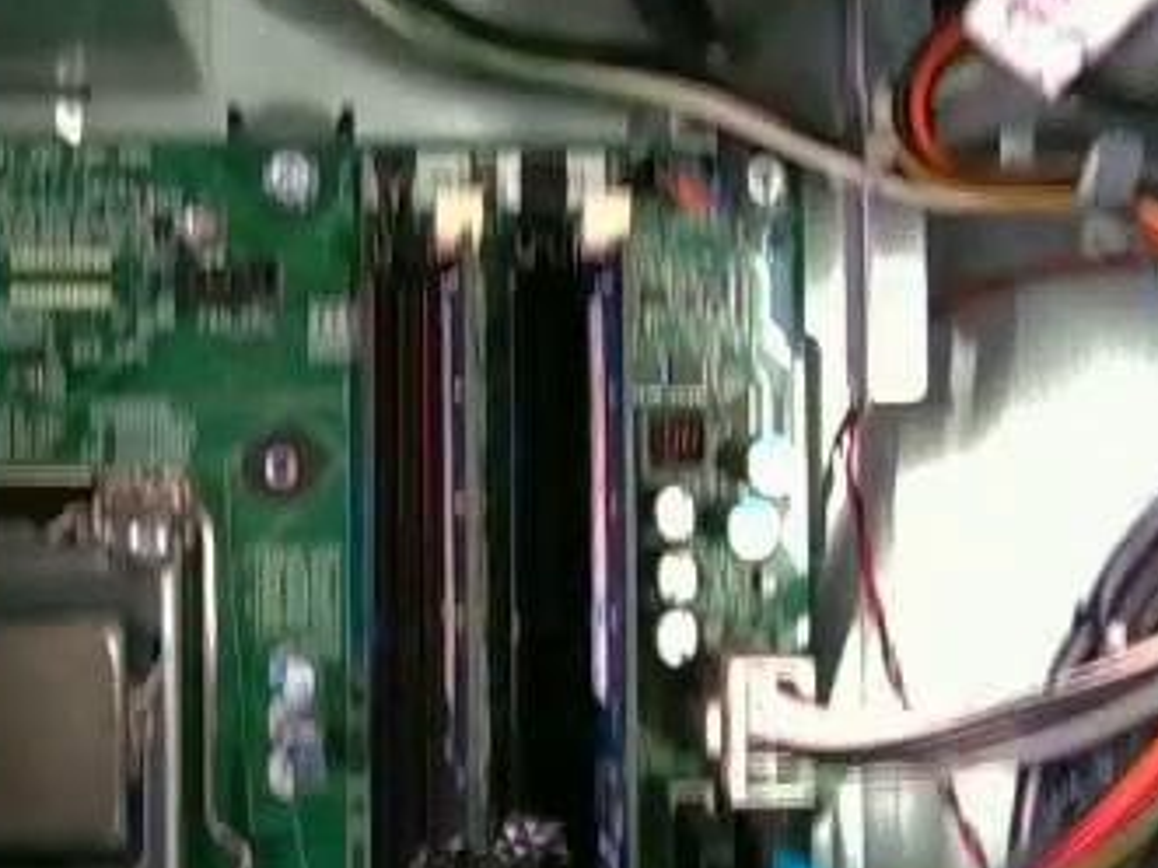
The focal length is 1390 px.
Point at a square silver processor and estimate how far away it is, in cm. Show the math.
Pixel: (22, 698)
Endpoints: (17, 619), (24, 850)
Size in the image = sqrt((24 - 17)^2 + (850 - 619)^2) = 231 px
True size ≈ 3.3 cm
Depth = focal length * true size / size in the image = 1390 * 3.3 / 231 = 19.9 cm
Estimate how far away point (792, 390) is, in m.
0.214
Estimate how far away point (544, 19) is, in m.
0.224
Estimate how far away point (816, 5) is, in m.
0.226
